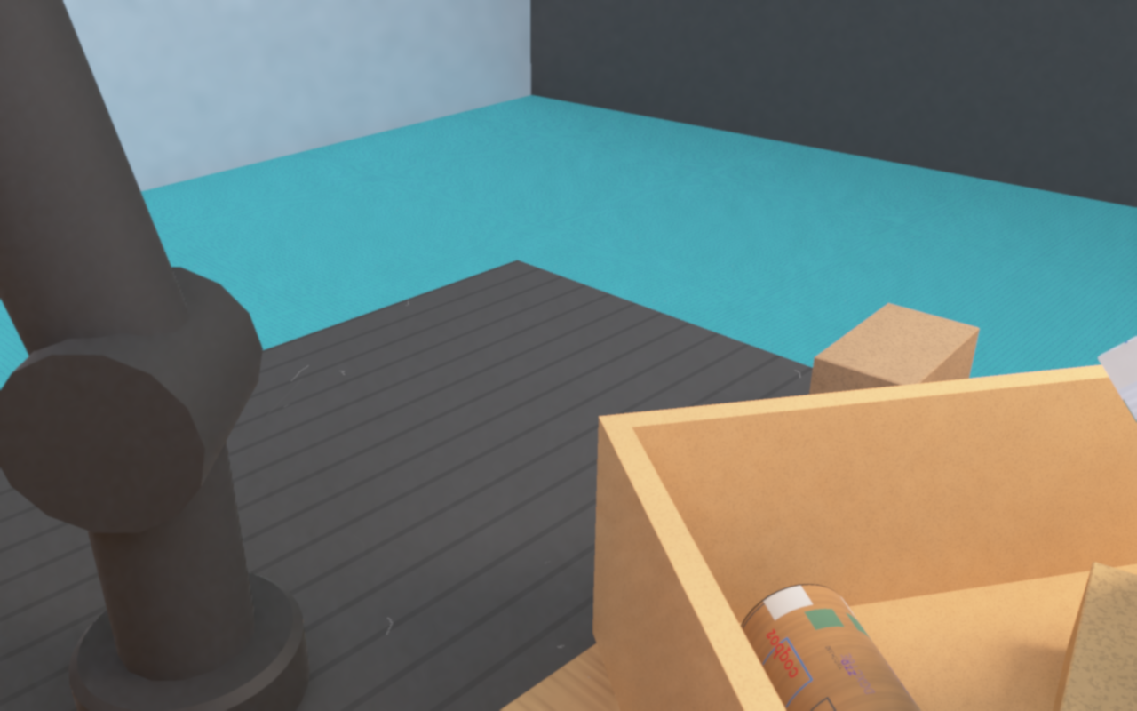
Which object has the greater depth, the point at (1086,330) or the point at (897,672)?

The point at (1086,330)

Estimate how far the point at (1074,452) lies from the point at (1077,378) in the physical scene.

4.1 cm

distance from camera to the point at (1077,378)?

47.0 cm

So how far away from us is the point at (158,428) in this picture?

34.2 cm

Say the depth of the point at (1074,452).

48.8 cm

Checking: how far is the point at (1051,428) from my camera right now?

47.8 cm

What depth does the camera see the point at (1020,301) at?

249.0 cm

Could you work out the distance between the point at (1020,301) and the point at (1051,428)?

220.5 cm

